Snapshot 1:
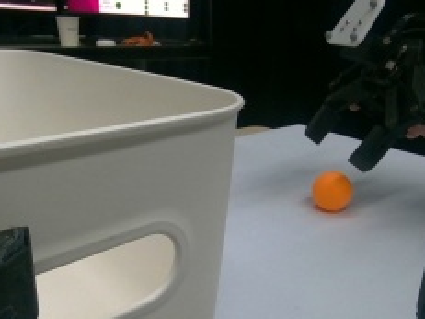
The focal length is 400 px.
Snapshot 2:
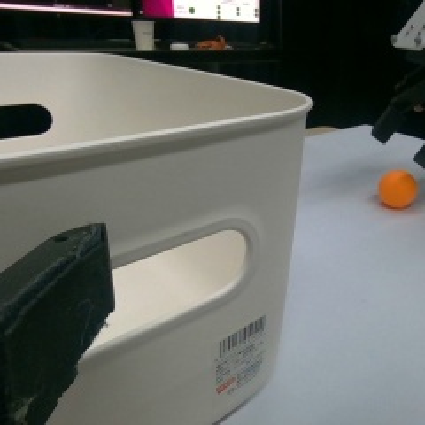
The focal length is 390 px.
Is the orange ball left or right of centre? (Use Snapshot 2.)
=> right
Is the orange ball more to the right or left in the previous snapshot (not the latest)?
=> right
